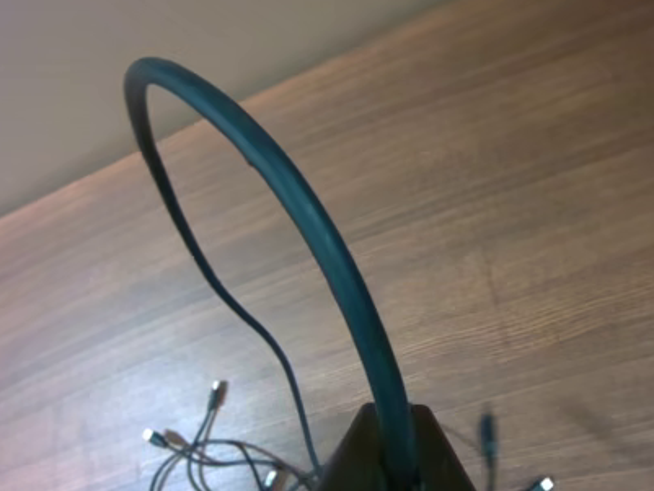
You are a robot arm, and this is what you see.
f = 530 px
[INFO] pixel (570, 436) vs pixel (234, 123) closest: pixel (234, 123)
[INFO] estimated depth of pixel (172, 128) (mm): 689
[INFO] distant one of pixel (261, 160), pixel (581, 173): pixel (581, 173)
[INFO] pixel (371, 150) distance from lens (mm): 547
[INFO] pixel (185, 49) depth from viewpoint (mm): 594
